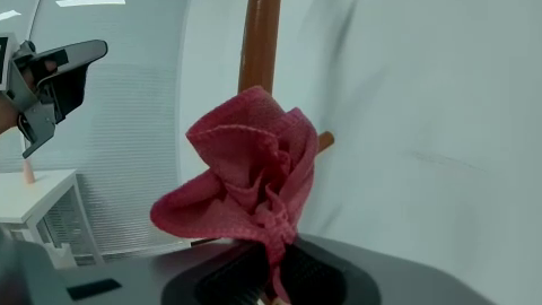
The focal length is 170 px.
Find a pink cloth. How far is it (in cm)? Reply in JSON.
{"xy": [258, 150], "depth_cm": 10.0}
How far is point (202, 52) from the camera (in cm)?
88.1
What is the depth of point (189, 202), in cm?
9.5
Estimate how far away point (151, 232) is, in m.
0.973
